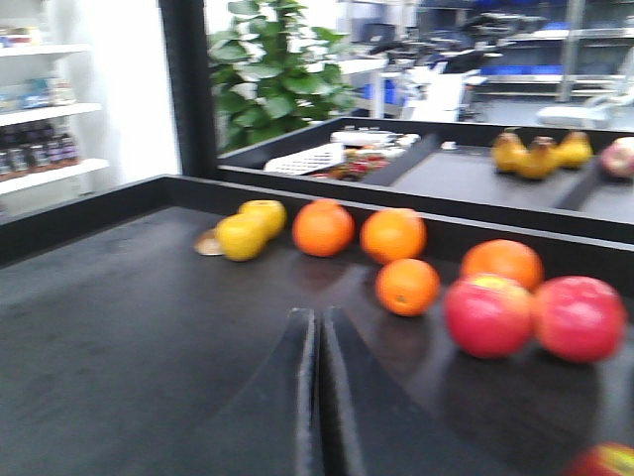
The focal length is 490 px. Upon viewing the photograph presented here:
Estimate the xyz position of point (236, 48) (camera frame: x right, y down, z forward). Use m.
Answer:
(-0.390, -0.869, 2.447)

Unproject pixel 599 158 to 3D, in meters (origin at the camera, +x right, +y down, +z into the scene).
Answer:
(0.670, -0.152, 1.162)

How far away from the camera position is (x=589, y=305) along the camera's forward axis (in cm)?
50.0

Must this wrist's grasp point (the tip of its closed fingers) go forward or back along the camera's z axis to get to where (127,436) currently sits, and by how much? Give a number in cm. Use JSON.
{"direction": "forward", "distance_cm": 34.4}

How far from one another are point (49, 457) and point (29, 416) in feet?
0.228

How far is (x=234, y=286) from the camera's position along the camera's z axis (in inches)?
29.11

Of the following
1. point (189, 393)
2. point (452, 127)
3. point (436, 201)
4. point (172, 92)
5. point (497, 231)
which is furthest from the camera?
point (452, 127)

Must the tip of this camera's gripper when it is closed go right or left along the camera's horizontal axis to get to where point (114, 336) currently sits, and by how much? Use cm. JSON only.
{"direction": "left", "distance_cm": 25.2}

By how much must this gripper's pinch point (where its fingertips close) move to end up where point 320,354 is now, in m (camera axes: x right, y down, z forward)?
(0.001, -0.002, -0.015)

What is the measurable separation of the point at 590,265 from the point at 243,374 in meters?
0.489

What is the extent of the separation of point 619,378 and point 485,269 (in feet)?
0.590

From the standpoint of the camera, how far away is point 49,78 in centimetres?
255.2

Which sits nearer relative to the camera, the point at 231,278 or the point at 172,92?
the point at 231,278

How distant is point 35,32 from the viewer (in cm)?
228.6

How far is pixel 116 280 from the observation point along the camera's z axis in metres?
0.772

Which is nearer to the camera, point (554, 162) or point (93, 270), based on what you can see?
point (93, 270)

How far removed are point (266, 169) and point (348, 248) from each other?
54.5 cm

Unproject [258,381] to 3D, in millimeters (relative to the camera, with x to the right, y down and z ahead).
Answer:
(-9, 26, 82)

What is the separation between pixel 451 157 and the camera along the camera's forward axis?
139.9cm

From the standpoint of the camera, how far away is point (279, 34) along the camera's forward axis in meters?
2.496

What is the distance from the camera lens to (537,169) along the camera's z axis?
1140 mm

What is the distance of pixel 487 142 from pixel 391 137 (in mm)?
285

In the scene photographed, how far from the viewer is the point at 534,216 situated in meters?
0.797

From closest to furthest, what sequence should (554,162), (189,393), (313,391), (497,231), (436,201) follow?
1. (313,391)
2. (189,393)
3. (497,231)
4. (436,201)
5. (554,162)

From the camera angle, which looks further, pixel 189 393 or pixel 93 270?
pixel 93 270

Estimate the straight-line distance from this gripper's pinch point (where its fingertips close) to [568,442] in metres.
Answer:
0.422

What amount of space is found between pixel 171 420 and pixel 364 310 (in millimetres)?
281
